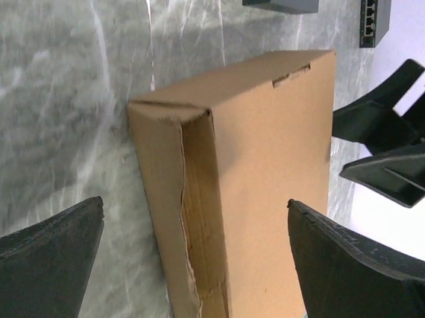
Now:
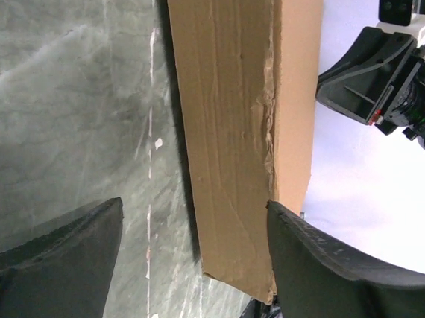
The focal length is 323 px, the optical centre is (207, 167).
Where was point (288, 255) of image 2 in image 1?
on the gripper
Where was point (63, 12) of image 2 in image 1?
out of view
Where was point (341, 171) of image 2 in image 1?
[391, 215]
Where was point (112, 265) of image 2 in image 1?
on the gripper
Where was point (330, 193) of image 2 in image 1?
[379, 234]
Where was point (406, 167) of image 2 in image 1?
out of view
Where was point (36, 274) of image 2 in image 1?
on the gripper
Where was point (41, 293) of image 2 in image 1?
on the gripper
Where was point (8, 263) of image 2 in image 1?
on the gripper
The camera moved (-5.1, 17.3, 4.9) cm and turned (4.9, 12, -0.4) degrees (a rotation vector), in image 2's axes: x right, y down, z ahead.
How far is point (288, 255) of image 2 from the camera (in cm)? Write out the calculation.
Same point in image 1: it moves with the camera, so can't triangulate
Depth: about 10.6 cm
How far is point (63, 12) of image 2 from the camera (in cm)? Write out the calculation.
Same point in image 1: out of view, so can't triangulate
Depth: about 12.3 cm
